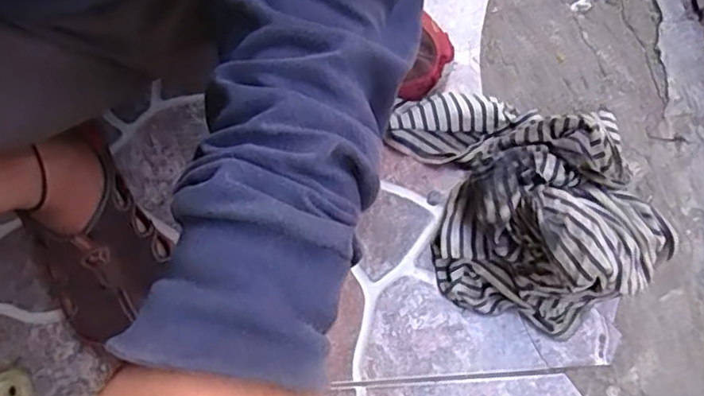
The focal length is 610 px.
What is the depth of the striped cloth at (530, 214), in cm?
53.1
